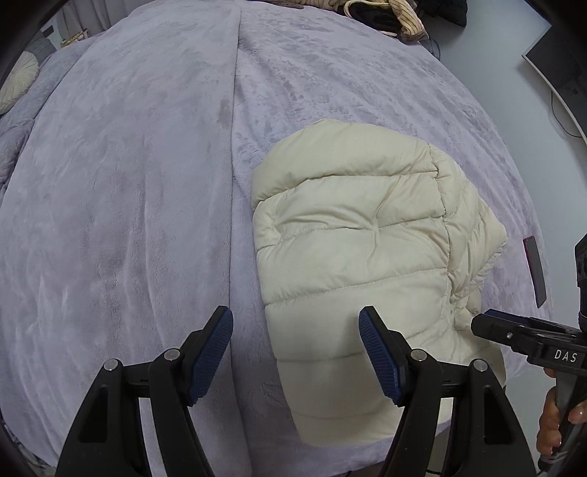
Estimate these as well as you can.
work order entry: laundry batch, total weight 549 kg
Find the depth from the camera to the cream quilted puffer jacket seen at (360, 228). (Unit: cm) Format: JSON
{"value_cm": 15.2}
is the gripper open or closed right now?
it's open, with a wide gap between its two fingers.
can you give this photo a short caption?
a black two-fingered gripper reaches over a puffy cream item lying on a lavender cover.
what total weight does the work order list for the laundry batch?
the work order lists 549 kg.
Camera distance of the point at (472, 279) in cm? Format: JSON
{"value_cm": 16.3}
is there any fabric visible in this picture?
yes, there's fabric in plain view.
